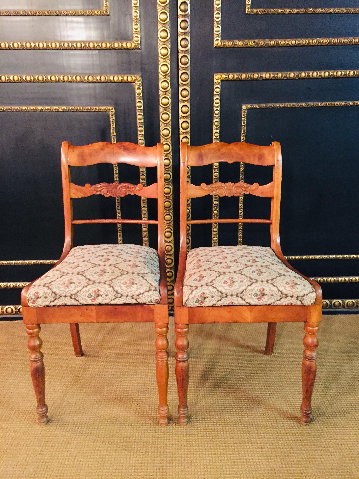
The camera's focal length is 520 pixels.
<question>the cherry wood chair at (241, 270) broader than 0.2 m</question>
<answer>yes</answer>
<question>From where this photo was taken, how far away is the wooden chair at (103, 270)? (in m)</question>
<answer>Close to 1.65 m.</answer>
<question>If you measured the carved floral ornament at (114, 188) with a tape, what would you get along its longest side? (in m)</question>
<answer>It's about 0.21 m long.</answer>
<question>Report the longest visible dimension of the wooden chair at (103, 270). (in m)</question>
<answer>Maybe 0.91 m.</answer>
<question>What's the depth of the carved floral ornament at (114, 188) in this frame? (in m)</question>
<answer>Approximately 1.90 m.</answer>
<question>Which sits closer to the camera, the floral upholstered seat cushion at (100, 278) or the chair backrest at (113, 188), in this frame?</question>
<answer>The floral upholstered seat cushion sits closer.</answer>
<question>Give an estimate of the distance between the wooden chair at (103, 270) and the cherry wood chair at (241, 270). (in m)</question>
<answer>Roughly 0.44 m.</answer>
